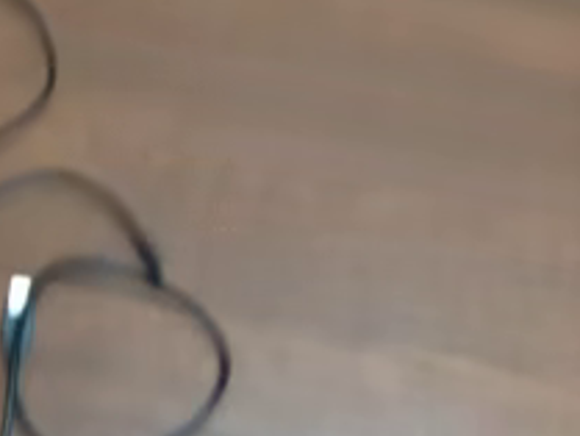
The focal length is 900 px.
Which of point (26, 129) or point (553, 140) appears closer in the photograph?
point (26, 129)

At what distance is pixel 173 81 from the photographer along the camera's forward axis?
0.647 metres

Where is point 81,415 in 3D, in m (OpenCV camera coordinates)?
(-0.113, 0.107, 0.484)

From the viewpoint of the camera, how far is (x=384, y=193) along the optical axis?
625 mm

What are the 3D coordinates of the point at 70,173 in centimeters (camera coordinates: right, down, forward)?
(-14.3, -2.9, 57.9)

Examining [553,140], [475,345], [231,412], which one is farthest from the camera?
[553,140]

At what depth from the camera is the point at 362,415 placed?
1.704ft

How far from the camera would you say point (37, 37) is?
64.6cm

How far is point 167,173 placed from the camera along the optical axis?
59.6 cm

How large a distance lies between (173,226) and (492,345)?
21.2 cm

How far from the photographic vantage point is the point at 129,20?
2.216ft

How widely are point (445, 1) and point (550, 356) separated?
0.334 metres

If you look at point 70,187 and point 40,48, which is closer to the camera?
point 70,187

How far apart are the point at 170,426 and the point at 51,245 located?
136 mm

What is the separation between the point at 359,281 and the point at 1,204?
230mm

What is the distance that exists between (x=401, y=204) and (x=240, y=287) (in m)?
0.136

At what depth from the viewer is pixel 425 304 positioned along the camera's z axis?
0.575 meters

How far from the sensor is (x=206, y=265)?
55.8cm

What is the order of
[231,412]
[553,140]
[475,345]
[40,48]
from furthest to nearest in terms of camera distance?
[553,140]
[40,48]
[475,345]
[231,412]

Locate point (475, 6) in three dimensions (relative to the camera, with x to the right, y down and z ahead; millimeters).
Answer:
(156, -179, 772)

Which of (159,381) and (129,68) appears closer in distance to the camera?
(159,381)

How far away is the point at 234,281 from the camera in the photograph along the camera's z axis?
21.84 inches

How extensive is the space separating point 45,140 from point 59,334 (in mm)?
147
